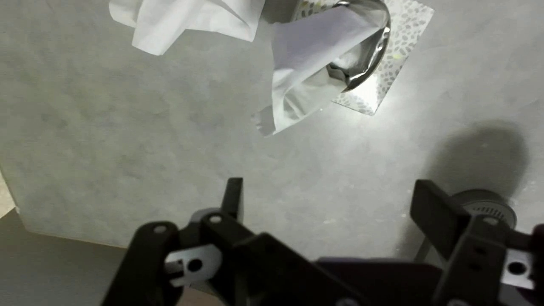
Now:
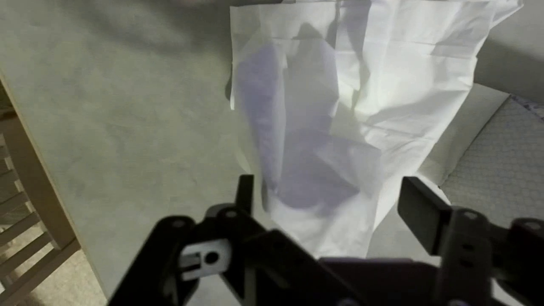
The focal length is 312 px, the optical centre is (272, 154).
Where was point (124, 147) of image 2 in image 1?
out of view
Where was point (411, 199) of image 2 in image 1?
on the gripper
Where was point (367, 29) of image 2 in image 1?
out of view
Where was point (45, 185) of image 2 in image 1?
out of view
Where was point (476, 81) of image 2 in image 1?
out of view
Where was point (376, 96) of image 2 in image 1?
out of view
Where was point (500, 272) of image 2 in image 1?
on the gripper
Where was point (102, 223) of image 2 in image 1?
out of view
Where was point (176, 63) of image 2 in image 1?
out of view
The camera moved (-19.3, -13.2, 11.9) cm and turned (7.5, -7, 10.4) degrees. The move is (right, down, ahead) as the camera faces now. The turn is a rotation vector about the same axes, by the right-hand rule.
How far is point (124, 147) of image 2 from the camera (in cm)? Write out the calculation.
Same point in image 1: out of view, so can't triangulate
Depth by eye ≈ 38.4 cm
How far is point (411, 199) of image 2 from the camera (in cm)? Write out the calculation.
Same point in image 1: it moves with the camera, so can't triangulate
Depth by eye ≈ 15.0 cm
